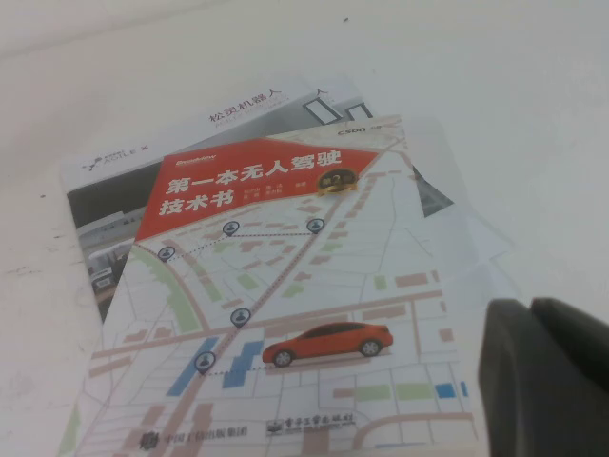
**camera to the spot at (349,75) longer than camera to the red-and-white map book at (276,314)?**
Yep

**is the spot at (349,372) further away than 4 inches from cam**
Yep

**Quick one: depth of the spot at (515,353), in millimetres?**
The depth is 91 millimetres.

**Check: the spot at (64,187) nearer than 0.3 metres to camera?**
Nope

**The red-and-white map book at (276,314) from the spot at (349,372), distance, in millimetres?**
approx 51 millimetres

